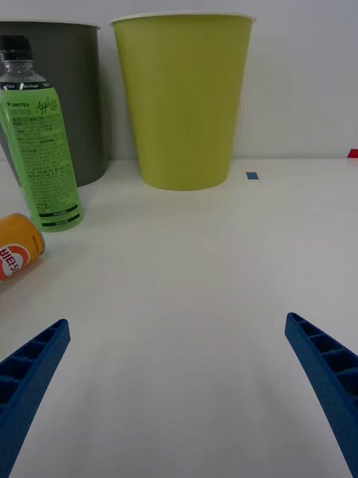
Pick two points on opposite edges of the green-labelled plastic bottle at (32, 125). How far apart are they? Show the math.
True size ≈ 19.3 cm
Edge pixels: (16, 51), (55, 231)
Size in the image = √((55 − 16)² + (231 − 51)²) = 184 px
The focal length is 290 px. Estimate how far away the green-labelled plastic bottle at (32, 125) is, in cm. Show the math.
Depth = focal length × true size / size in the image = 290 × 19.3 / 184 = 30.4 cm
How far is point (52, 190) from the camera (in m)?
0.340
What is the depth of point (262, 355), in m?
0.215
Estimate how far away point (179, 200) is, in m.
0.447
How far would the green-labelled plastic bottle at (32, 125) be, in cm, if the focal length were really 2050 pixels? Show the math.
Depth = focal length × true size / size in the image = 2050 × 19.3 / 184 = 215.0 cm
